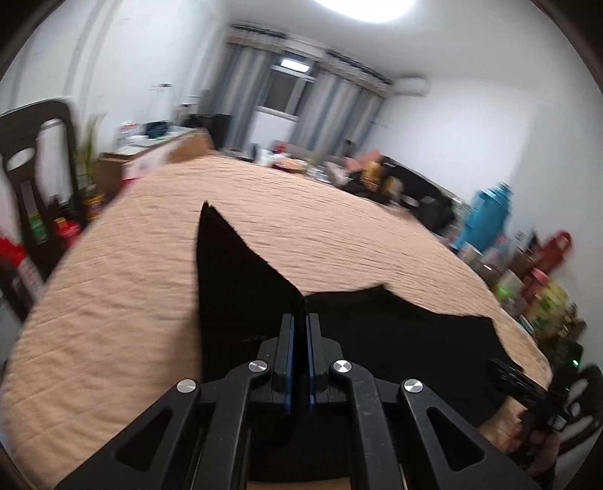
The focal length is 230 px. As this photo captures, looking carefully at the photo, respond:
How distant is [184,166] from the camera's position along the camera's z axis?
0.468 metres

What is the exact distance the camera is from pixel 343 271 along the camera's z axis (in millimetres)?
347

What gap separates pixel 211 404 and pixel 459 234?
1.049m

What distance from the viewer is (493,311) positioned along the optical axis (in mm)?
456

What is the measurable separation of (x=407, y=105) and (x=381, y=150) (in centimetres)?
99.9

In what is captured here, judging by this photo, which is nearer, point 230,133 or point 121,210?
point 121,210

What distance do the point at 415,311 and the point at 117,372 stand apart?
34.6cm

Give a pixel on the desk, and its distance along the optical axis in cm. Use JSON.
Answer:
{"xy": [112, 301], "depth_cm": 16.0}

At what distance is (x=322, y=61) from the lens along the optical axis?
3013 mm

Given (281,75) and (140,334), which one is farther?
(281,75)

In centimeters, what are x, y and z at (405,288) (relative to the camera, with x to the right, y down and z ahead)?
(19.1, 5.3, 37.3)

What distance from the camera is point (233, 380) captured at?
69 millimetres

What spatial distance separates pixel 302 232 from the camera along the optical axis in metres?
0.398

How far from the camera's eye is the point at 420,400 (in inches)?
2.21

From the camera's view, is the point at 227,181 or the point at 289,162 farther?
the point at 289,162

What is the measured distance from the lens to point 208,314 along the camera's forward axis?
16.6 cm

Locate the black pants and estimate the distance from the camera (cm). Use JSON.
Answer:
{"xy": [241, 301], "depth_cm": 15.2}

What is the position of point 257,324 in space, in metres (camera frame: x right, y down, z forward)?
(-0.026, 0.044, 0.149)

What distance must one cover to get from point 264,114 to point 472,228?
156.93 inches
